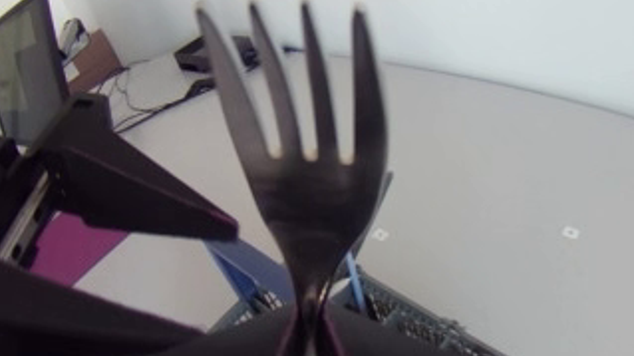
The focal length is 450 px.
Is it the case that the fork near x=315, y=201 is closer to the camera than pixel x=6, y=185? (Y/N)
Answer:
Y.
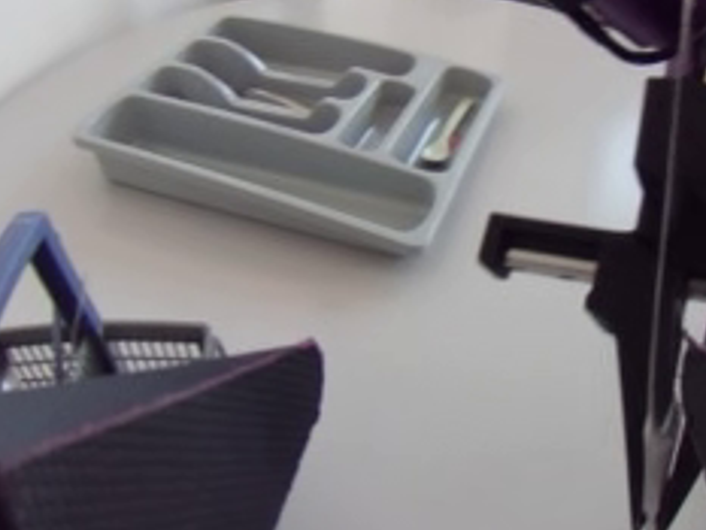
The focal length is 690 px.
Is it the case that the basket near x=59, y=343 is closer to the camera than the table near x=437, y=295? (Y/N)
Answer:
Y.
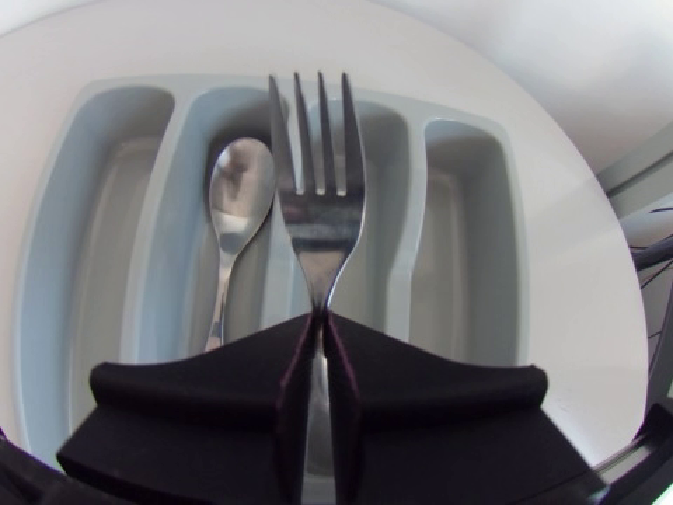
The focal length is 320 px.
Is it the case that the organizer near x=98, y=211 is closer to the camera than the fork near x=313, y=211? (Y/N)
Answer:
N.
